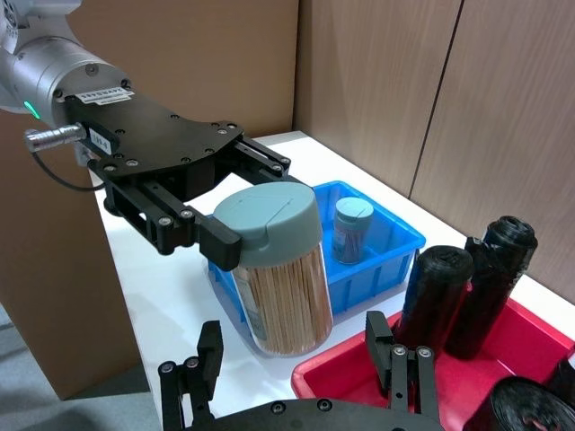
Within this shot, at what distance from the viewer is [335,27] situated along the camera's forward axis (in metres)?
0.70

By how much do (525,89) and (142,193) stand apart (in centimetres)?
48.5

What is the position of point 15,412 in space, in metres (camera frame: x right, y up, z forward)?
(-0.738, -0.539, 0.962)

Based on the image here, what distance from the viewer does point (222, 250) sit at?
14.8cm

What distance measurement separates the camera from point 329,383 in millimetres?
310

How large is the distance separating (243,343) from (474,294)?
0.24 meters

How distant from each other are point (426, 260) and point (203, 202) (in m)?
0.43

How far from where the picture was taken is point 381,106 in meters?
0.66

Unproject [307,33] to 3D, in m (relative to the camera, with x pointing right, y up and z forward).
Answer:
(0.049, 0.403, 0.776)

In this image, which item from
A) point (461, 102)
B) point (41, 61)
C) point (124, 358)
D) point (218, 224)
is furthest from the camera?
point (124, 358)

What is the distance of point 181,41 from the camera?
682 millimetres

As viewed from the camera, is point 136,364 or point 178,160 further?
point 136,364

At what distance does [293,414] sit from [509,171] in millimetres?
499

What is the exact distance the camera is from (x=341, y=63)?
2.339ft

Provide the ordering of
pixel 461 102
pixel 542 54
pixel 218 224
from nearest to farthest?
pixel 218 224 < pixel 542 54 < pixel 461 102

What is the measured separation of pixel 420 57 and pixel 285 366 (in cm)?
50.0

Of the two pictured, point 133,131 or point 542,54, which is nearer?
point 133,131

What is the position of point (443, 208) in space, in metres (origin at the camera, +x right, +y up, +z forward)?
(0.267, 0.012, 0.598)

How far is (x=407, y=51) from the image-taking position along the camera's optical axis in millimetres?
576

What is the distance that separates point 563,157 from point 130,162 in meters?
0.49

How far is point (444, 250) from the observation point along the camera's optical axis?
26.6cm

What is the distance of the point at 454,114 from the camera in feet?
1.76
